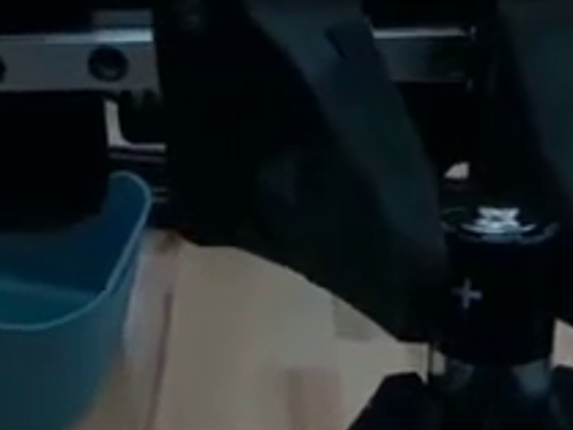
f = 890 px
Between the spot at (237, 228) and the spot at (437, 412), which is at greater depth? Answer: the spot at (237, 228)
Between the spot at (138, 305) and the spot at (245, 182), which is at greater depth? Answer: the spot at (138, 305)
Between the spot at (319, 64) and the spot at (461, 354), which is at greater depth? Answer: the spot at (319, 64)
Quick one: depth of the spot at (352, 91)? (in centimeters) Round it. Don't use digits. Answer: eleven centimetres
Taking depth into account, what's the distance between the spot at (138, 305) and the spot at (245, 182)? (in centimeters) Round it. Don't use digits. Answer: thirty-eight centimetres
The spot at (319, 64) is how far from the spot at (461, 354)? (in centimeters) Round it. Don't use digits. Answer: five centimetres
